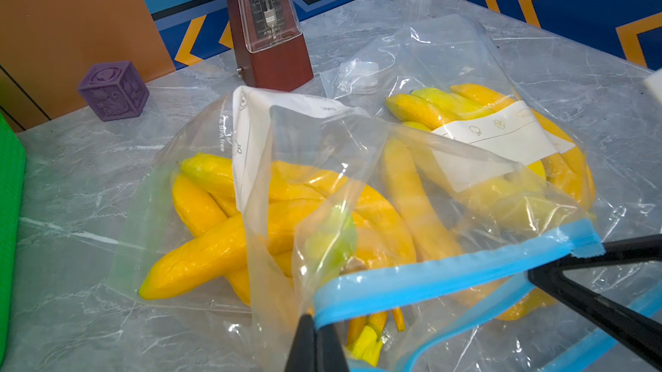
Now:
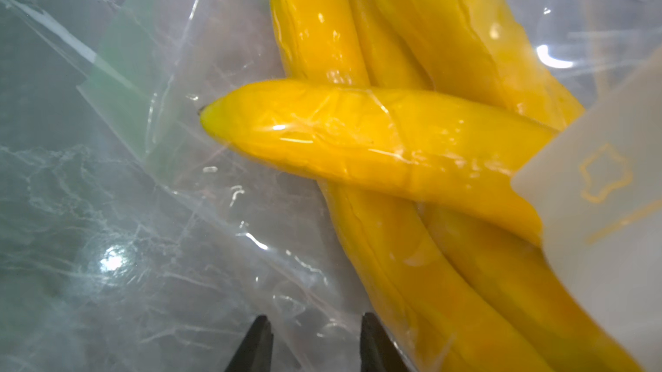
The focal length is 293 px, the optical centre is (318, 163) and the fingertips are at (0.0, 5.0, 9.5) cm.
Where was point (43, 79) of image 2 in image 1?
[85, 260]
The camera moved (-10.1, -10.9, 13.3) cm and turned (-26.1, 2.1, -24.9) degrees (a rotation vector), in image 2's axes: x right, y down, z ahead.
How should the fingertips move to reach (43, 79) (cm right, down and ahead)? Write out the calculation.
Match in image 1: (85, 260)
Lens distortion: small, but non-square pixels can throw off triangulation
Depth: about 13.4 cm
Right of the camera: about -12.6 cm
Down from the camera: about -3.6 cm
From the fingertips = (right, down, depth) - fingertips = (-12.6, -3.6, 13.4) - (0.0, 5.0, 9.5) = (-12.6, -8.6, 3.9) cm
If I closed now, would that point be between the fingertips? no
